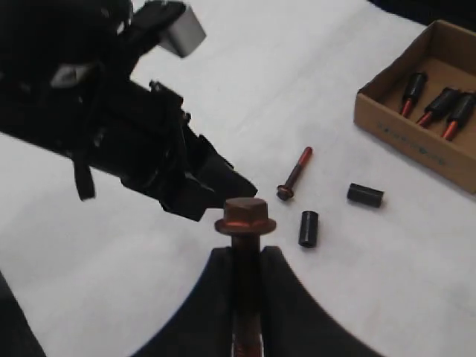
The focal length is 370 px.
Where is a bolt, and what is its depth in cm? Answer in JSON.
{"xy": [285, 193], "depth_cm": 38.8}
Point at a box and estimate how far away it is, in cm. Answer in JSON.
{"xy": [443, 51], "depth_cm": 42.7}
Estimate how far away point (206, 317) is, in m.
0.080
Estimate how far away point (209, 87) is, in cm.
52.2
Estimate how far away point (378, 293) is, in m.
0.334
